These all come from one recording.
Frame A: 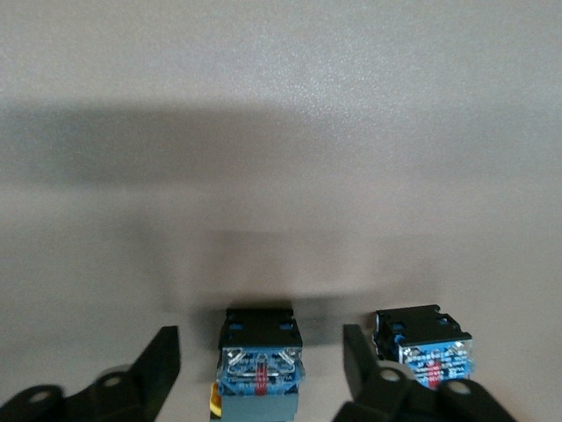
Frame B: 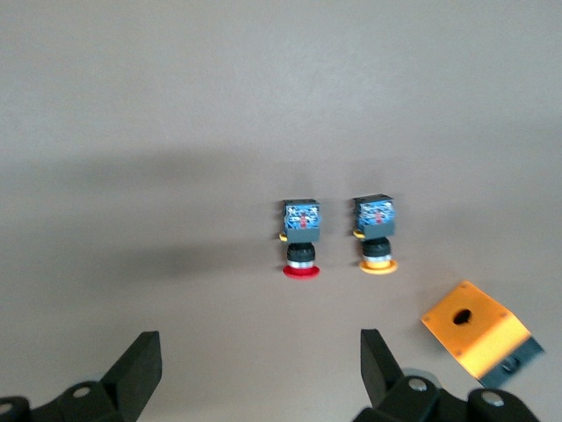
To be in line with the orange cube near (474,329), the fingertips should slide 0.21 meters to the right.
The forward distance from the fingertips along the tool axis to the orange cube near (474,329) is 0.17 meters.
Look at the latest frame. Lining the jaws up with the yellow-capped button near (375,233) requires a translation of 0.10 meters to the right and 0.02 meters up.
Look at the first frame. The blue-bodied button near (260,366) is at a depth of 0.14 meters.
